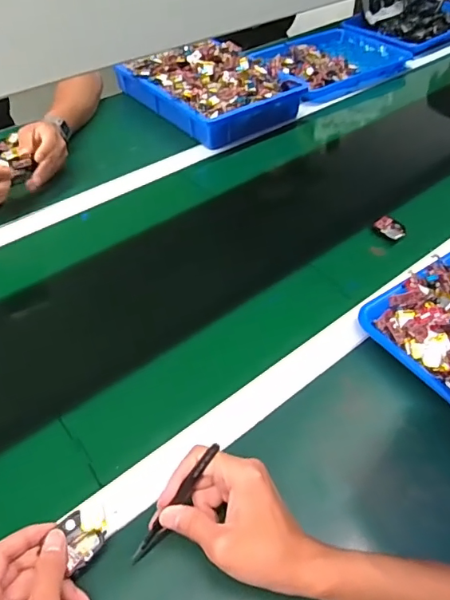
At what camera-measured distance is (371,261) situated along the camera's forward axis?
0.655 meters

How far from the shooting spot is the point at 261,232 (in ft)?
4.300

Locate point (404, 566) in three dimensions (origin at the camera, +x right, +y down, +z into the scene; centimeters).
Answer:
(13.3, 19.9, 35.1)

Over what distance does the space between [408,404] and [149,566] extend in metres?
0.296

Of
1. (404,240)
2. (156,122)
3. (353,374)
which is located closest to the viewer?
(353,374)

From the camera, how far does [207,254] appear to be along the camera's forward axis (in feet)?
3.944

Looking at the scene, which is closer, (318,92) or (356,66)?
(318,92)

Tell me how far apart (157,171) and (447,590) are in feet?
2.220

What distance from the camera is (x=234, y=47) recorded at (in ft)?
3.169

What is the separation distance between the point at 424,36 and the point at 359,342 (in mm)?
965

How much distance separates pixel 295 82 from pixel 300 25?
2.716 feet

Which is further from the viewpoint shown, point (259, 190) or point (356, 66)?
point (259, 190)

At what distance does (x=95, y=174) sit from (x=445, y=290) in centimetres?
58.9

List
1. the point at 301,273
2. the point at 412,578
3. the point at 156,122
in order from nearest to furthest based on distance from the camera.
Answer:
the point at 412,578 → the point at 301,273 → the point at 156,122

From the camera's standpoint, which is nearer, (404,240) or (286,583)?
(286,583)

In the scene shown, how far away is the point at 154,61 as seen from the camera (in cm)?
93.3

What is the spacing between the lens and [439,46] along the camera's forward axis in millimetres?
1134

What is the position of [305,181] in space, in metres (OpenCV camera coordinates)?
(0.235, -0.347, 1.381)

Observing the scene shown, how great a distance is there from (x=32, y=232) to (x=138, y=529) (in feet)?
1.518

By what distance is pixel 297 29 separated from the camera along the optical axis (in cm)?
153.9

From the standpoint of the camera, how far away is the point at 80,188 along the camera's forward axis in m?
0.799

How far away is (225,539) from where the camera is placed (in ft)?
1.146

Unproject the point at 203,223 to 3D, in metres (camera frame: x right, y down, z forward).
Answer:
(-0.054, -0.193, 1.193)
